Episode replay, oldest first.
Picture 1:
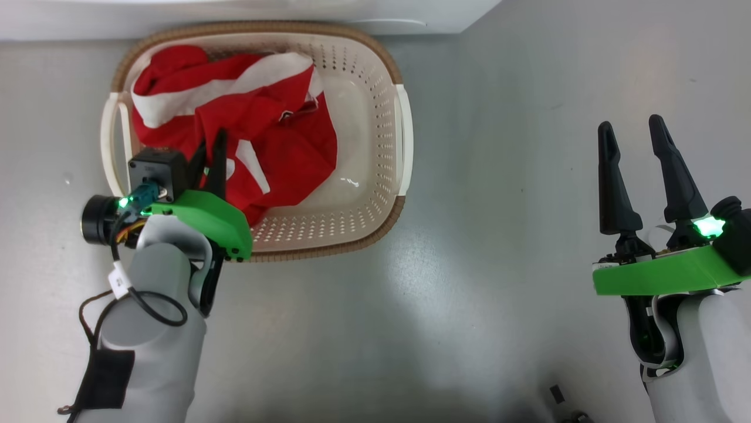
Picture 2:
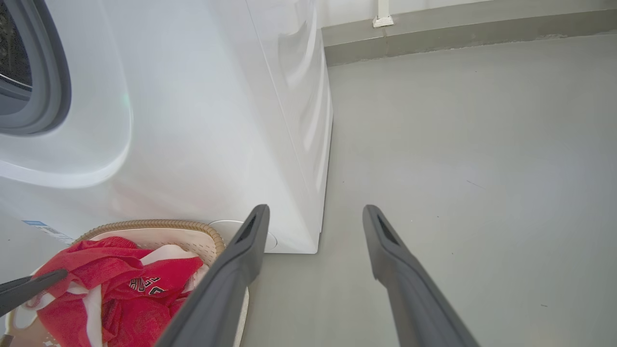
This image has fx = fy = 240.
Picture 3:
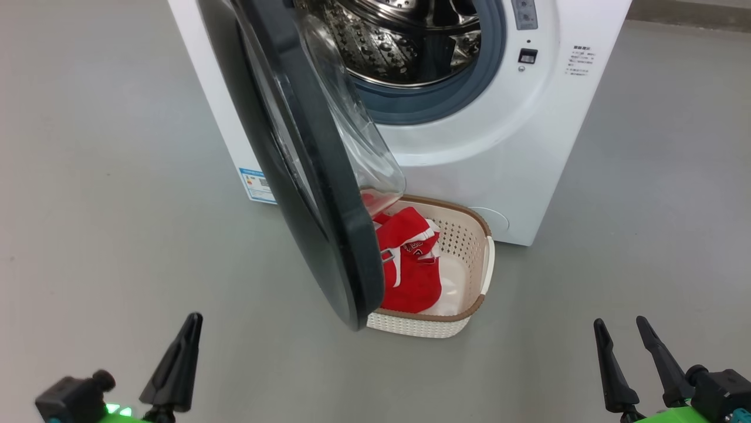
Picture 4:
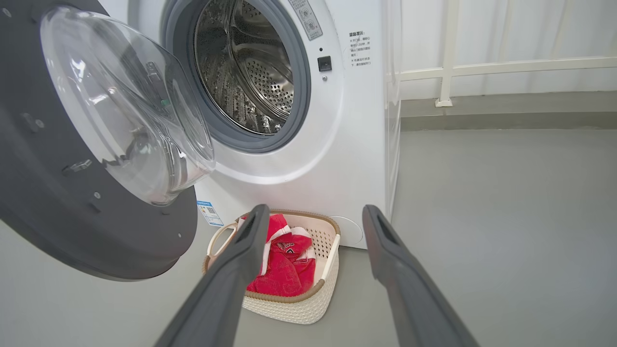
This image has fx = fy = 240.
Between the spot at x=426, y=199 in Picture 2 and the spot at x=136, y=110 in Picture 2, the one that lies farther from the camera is the spot at x=426, y=199 in Picture 2.
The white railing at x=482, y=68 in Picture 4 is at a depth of 1037 mm.
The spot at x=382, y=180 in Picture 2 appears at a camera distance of 489 mm.
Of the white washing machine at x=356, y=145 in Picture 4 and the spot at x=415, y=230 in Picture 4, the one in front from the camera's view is the white washing machine at x=356, y=145 in Picture 4.
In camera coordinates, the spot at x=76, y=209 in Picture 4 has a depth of 210 mm.
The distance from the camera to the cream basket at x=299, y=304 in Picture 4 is 413 mm.
